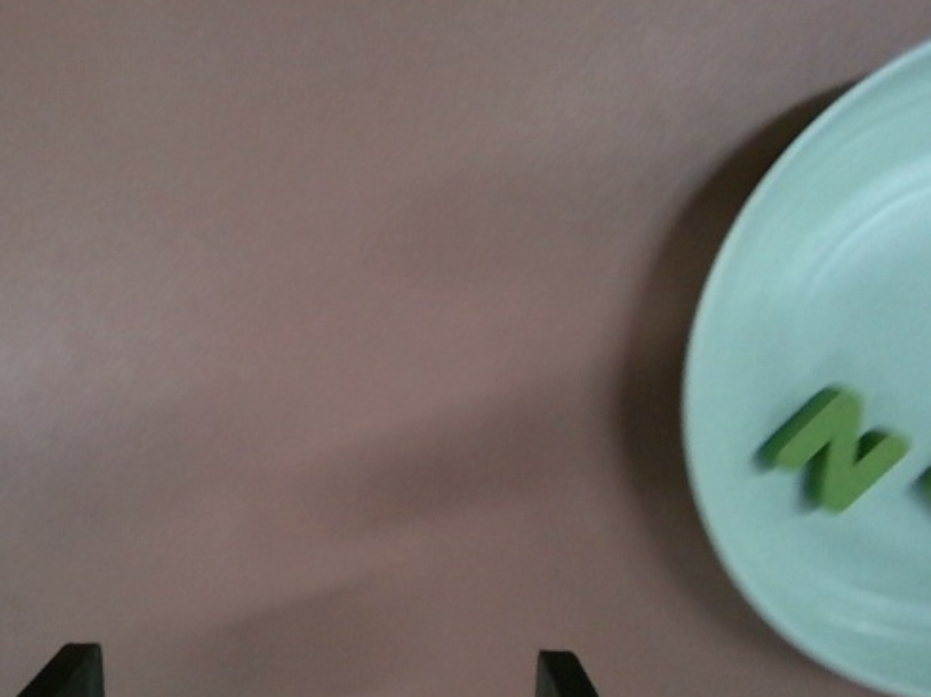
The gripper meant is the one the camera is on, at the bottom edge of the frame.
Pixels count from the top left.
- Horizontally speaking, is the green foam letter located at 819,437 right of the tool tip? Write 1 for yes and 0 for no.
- 1
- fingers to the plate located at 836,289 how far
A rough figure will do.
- 7 in
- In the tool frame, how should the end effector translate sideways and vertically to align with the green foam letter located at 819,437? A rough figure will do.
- right by 6 in; up by 2 in
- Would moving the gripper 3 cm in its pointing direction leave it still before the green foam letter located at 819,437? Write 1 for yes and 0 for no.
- 1
